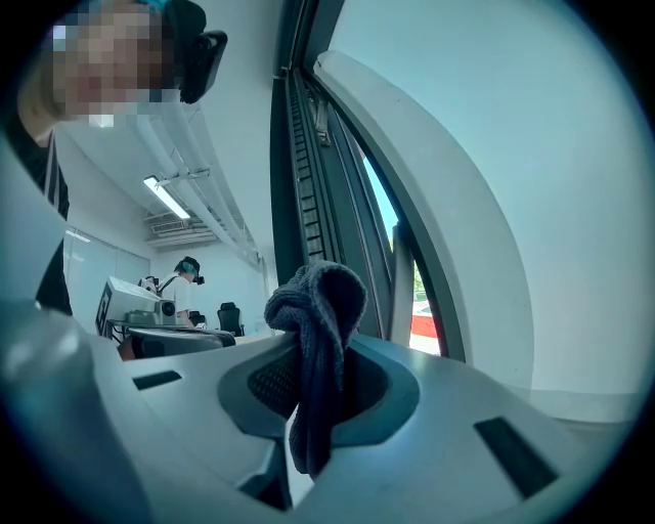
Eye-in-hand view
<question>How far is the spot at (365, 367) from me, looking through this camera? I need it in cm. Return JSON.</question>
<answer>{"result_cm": 7.2}</answer>
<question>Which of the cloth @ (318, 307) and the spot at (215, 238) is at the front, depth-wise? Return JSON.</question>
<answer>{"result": "cloth @ (318, 307)"}</answer>
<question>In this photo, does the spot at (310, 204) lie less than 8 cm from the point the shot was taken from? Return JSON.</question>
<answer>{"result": false}</answer>
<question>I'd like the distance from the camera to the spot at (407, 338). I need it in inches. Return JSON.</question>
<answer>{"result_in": 6.0}</answer>
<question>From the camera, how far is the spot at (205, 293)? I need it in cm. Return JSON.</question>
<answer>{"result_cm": 299.9}</answer>
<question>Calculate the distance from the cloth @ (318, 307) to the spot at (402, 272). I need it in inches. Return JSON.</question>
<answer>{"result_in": 5.2}</answer>
